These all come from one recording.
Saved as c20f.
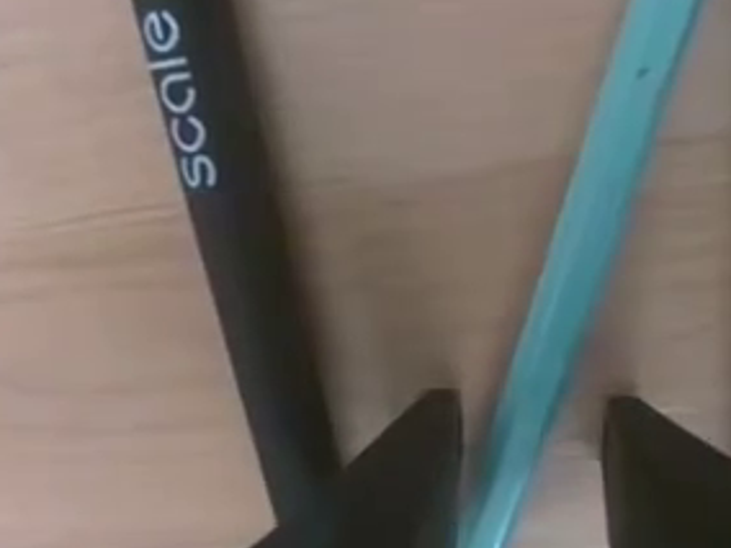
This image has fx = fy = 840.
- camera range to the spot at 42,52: 0.094 metres
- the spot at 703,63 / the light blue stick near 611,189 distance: 0.016 metres
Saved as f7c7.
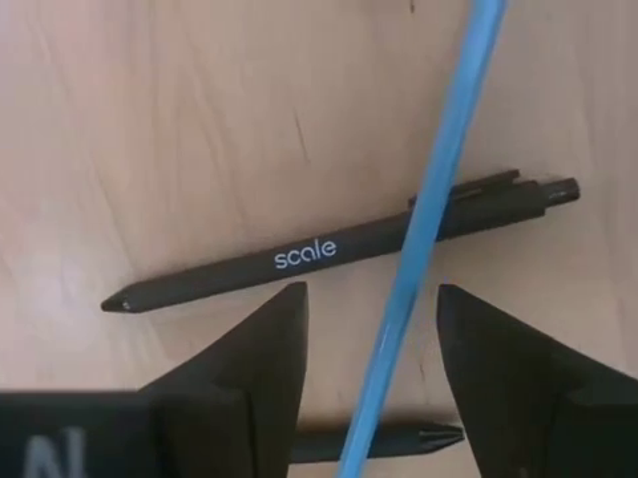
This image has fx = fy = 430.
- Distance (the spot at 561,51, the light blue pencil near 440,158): 0.040 metres
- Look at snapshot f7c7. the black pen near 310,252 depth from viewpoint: 0.123 metres
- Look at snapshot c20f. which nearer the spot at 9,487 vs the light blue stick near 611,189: the light blue stick near 611,189
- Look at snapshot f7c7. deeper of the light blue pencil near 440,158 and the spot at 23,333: the spot at 23,333
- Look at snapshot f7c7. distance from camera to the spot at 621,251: 0.115 metres
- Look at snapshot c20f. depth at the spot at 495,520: 0.105 metres
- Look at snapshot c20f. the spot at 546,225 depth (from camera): 0.094 metres
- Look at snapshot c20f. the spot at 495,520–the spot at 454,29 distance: 0.060 metres
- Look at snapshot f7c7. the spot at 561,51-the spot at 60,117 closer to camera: the spot at 561,51
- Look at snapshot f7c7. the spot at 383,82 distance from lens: 0.117 metres
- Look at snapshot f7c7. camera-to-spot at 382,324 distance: 0.129 metres
